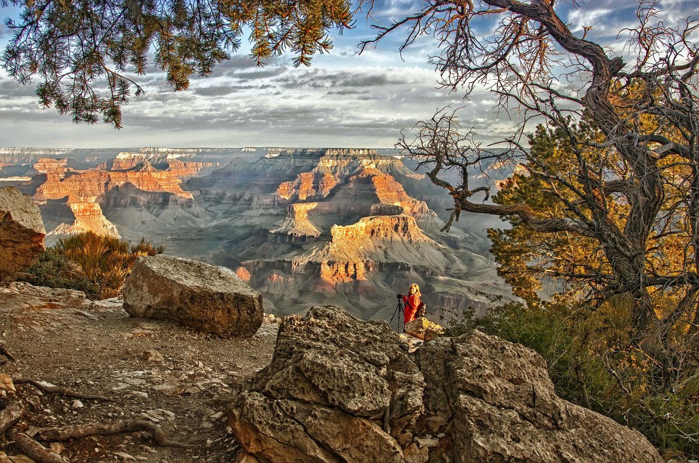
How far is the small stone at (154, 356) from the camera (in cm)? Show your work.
Opposite edges: (142, 355), (163, 356)
Real span ~ 25.9 cm
Span in the image = sqrt((163 - 142)**2 + (356 - 355)**2) = 21 px
Focal length ~ 490 px
Depth = focal length * real span / span in the image = 490 * 25.9 / 21 = 604.3 cm
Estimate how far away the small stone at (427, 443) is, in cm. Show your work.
Opposite edges: (417, 441), (438, 442)
Real span ~ 14.8 cm
Span in the image = sqrt((438 - 417)**2 + (442 - 441)**2) = 21 px
Depth = focal length * real span / span in the image = 490 * 14.8 / 21 = 345.3 cm
